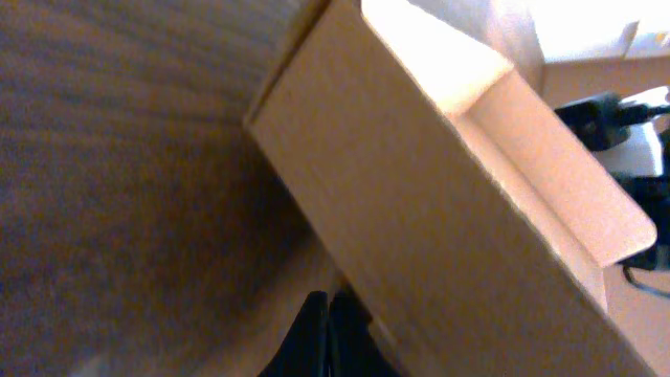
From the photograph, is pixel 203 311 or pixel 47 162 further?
pixel 203 311

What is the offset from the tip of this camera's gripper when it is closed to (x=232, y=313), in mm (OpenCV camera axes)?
(-30, 4, 7)

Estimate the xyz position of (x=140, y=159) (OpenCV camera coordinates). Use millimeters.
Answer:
(-44, -7, 76)

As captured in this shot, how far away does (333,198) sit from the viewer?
69 millimetres

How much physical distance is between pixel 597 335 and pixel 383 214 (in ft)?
0.122

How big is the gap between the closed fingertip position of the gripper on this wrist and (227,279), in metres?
0.032

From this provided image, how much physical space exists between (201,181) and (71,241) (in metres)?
0.031

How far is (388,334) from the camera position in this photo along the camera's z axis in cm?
6.7

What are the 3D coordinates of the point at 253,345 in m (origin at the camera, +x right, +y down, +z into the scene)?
(-0.027, 0.051, 0.110)

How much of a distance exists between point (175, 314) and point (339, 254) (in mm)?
49

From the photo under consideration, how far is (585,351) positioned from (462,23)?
261 millimetres

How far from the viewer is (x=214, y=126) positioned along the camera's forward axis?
9.1cm

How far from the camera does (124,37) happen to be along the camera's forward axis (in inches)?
2.80

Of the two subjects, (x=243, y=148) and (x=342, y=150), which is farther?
(x=243, y=148)

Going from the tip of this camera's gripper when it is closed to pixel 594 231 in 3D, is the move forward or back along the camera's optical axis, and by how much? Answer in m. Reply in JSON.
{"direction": "forward", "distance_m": 0.129}

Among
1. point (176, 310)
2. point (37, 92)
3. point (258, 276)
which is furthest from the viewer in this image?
point (258, 276)

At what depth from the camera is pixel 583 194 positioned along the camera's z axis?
221 millimetres

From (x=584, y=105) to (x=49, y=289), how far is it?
33.4 centimetres

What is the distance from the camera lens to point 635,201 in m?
0.247

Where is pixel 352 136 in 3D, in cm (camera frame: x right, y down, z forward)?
(0.3, -1.0, 6.5)

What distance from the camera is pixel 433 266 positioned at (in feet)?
0.198

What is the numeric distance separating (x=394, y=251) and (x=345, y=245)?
1.0cm

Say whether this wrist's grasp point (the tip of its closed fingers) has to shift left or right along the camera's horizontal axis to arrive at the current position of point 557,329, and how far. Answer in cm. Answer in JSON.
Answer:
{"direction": "right", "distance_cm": 3.5}

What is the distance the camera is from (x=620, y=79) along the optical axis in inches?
29.17

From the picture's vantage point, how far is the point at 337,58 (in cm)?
6.3

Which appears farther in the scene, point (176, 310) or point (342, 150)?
point (176, 310)

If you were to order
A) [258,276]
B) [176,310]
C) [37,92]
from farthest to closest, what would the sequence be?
[258,276] > [176,310] > [37,92]
